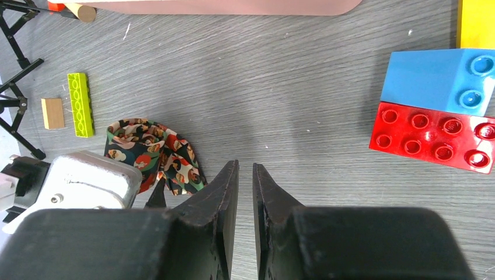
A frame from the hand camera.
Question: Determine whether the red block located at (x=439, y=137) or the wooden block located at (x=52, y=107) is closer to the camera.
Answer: the red block

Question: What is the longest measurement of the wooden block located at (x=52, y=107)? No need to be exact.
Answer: 5 cm

